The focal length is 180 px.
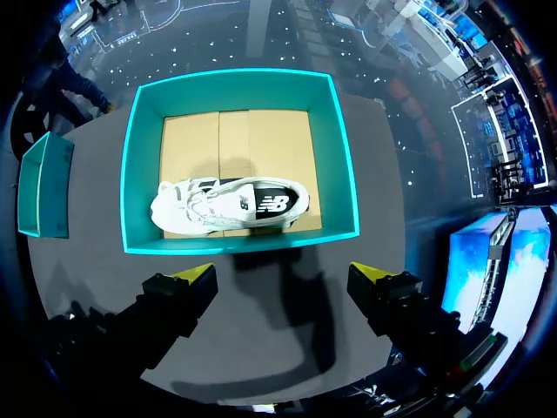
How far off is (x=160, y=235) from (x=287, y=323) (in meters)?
0.351

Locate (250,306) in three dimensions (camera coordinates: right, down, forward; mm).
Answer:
(-72, 236, 358)

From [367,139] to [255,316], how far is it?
1.751ft

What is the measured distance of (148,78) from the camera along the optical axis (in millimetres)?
350

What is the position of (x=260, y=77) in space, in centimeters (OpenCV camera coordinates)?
(-4.0, -22.4, 28.2)

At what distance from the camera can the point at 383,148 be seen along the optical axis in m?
0.463

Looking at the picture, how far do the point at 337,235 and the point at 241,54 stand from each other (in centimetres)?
54.5

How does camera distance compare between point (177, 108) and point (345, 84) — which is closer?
point (177, 108)

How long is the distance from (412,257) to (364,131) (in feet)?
4.394

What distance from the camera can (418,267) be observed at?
1242 millimetres

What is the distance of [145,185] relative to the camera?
0.282 m

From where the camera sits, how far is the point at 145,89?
0.227m

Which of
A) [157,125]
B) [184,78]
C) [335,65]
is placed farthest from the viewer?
[335,65]

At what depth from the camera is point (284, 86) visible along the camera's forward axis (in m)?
0.314

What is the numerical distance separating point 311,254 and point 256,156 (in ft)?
0.805

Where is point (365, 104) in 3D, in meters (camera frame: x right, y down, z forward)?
(0.257, -0.298, 0.471)

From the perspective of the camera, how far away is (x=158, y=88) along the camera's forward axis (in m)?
0.241

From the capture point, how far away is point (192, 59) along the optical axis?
1.246ft

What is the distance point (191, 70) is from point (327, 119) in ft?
1.339

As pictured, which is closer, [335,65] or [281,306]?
[281,306]

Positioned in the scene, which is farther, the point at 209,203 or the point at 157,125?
the point at 157,125

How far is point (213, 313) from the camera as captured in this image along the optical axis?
1.119ft

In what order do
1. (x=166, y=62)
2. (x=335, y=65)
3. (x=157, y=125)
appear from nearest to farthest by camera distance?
(x=157, y=125), (x=166, y=62), (x=335, y=65)
